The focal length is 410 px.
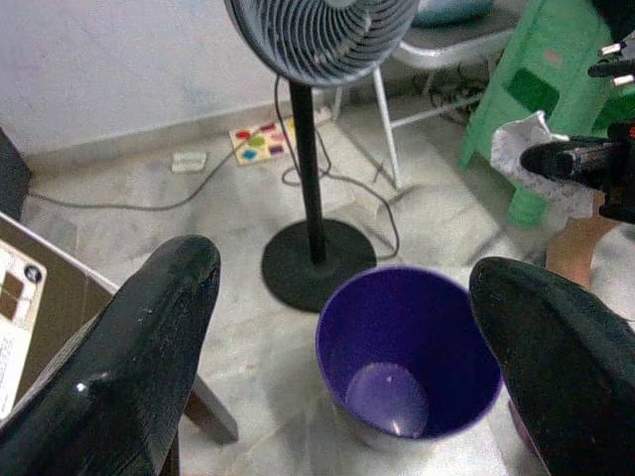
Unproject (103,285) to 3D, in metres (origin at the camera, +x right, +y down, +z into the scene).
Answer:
(-0.169, 0.037, 0.316)

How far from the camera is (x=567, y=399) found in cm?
6.7

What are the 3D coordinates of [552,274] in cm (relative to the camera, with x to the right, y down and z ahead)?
(4.8, 0.7, 8.3)

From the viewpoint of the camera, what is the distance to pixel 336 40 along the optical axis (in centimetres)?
51.8

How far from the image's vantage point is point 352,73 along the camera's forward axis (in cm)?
54.6

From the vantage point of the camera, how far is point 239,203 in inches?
44.48

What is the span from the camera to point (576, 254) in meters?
0.87

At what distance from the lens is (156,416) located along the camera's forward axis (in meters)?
0.07

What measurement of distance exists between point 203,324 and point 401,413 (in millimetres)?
763

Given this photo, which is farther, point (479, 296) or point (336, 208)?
point (336, 208)

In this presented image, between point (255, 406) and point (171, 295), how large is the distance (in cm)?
79.3

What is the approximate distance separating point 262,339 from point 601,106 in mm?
876

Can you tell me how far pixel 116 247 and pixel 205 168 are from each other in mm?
353

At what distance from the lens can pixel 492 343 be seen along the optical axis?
0.09 m

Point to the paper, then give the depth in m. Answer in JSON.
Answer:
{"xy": [525, 139], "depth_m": 0.295}

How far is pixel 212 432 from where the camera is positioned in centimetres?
68.9

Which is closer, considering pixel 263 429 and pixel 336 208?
pixel 263 429

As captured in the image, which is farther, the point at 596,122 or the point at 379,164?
the point at 379,164

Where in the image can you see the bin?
[342, 358]
